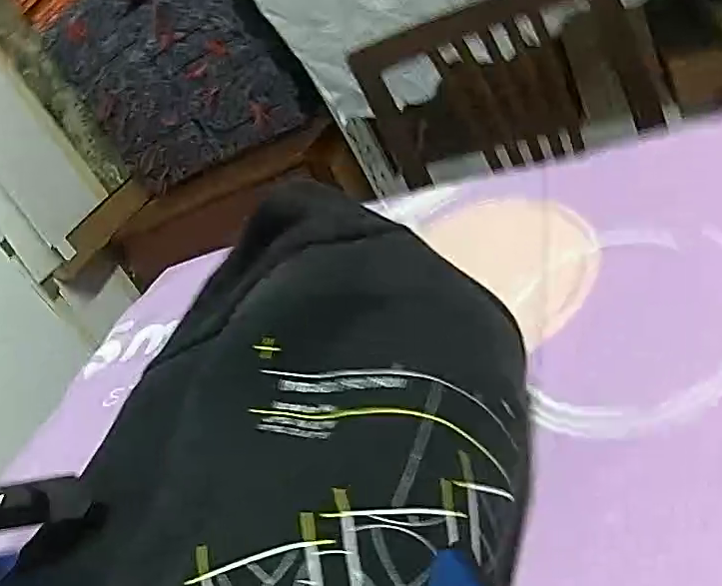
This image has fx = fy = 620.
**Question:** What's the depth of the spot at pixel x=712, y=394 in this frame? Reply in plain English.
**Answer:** The depth is 22.8 cm.

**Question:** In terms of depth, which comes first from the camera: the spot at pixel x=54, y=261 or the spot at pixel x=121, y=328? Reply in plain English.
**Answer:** The spot at pixel x=121, y=328, it seems.

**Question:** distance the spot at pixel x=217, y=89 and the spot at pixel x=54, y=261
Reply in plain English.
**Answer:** Straight line: 51.5 cm.

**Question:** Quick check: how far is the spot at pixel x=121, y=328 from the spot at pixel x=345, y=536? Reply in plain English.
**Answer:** 47.2 cm or so.

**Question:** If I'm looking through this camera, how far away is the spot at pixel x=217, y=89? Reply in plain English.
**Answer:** Close to 120.8 cm.

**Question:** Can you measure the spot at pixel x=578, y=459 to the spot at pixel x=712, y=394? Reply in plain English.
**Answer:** It comes to 6.7 cm.

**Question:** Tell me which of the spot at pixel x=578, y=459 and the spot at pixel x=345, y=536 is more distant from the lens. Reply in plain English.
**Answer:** The spot at pixel x=578, y=459 sits farther back.

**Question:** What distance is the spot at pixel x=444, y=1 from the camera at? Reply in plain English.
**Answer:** 82.2 cm, roughly.

